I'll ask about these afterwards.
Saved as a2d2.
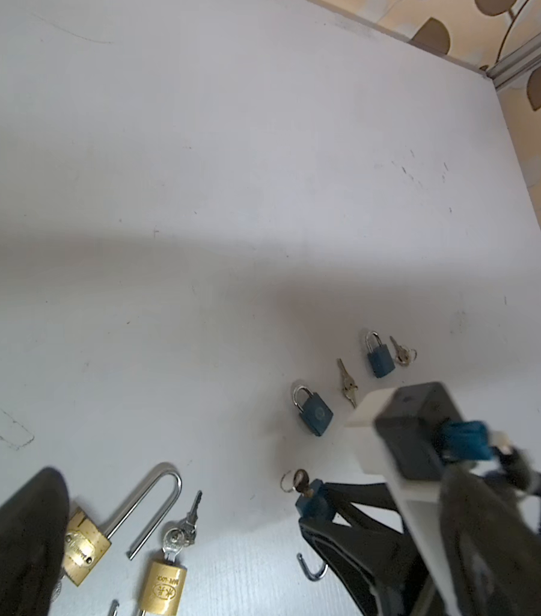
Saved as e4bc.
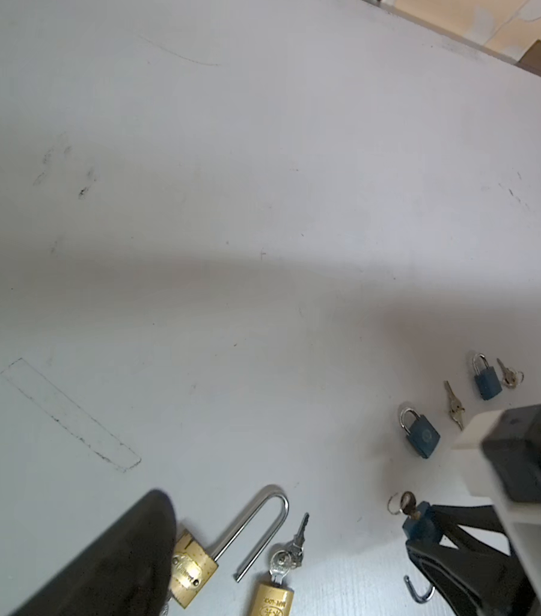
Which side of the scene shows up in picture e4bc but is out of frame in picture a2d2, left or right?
Left.
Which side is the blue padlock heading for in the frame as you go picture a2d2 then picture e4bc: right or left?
Right.
